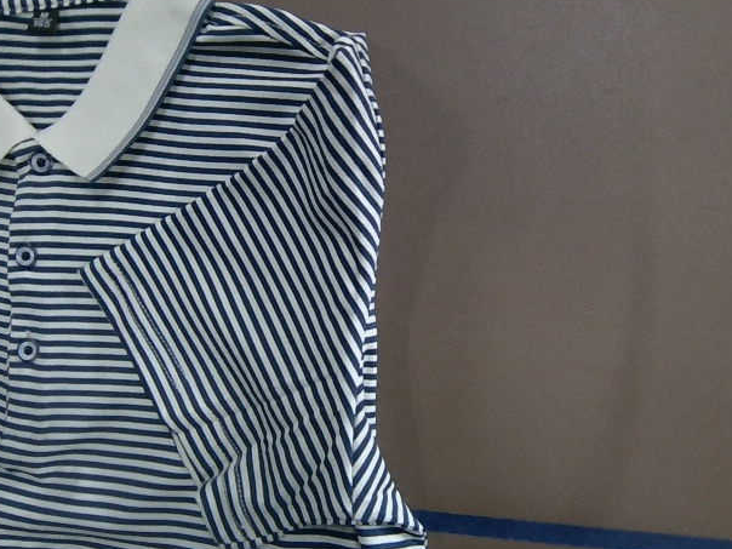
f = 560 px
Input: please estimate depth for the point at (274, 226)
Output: 27.8 cm
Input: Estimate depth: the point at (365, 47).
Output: 26.4 cm
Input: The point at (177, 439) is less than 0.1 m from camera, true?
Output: nope
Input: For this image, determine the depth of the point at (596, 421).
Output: 25.5 cm
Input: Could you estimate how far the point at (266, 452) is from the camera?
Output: 27.1 cm
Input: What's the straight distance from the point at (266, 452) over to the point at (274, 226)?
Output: 11.0 cm
